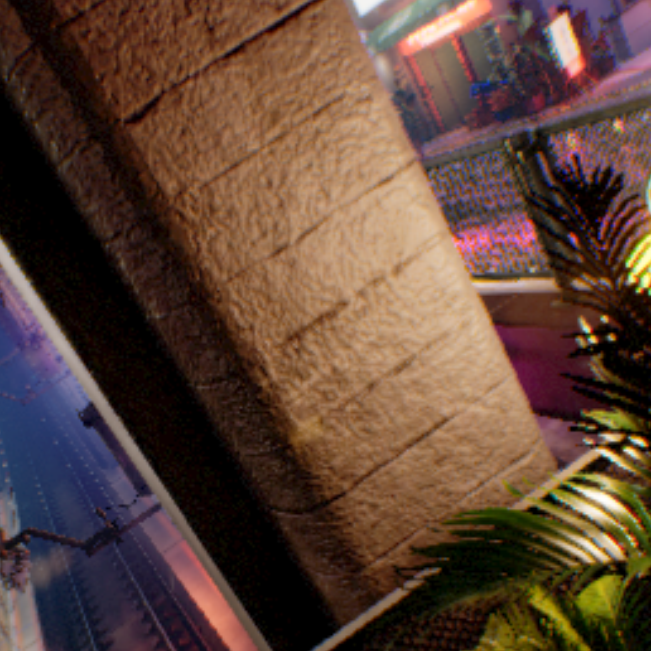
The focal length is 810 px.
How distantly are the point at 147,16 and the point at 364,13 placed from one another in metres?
24.1

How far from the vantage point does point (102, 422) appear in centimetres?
1150

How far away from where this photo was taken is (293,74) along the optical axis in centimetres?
380

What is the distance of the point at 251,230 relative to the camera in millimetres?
3744

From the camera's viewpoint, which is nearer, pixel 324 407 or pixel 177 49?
pixel 177 49

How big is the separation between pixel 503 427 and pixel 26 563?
9.07 metres

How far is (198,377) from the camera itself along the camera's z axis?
3.93m

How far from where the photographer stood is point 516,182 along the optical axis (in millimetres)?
6347

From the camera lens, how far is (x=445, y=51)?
27111 millimetres

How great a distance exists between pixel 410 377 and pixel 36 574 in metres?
29.3

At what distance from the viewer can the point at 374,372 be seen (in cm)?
402

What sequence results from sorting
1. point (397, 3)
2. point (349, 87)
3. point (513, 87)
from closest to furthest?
1. point (349, 87)
2. point (513, 87)
3. point (397, 3)

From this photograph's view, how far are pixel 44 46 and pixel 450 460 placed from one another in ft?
8.72

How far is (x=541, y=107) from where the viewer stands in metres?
21.3

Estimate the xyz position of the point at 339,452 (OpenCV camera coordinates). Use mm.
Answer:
(49, 644, 3962)

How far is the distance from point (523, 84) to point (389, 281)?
19.1 m

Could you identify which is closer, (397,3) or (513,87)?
(513,87)

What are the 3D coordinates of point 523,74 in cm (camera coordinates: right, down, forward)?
(424, -539, 2096)

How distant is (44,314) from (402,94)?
23229mm

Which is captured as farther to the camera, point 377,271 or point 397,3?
point 397,3

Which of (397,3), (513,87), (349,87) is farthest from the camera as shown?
(397,3)

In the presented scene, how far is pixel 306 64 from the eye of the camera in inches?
151

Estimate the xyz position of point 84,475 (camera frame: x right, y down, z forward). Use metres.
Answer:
(-12.83, 7.96, 40.68)
